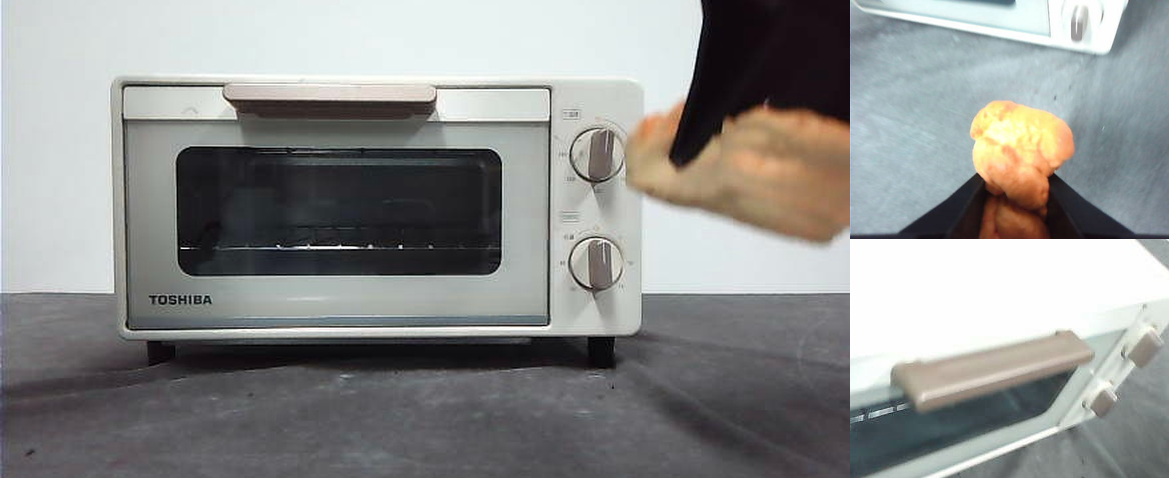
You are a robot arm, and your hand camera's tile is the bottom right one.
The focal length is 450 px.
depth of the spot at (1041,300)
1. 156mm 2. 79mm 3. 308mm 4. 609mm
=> 3
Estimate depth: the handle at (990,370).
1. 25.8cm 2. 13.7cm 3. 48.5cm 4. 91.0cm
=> 1
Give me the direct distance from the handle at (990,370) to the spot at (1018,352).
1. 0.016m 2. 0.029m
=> 2
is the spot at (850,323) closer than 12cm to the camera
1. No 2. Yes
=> 1
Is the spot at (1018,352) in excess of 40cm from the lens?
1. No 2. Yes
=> 1
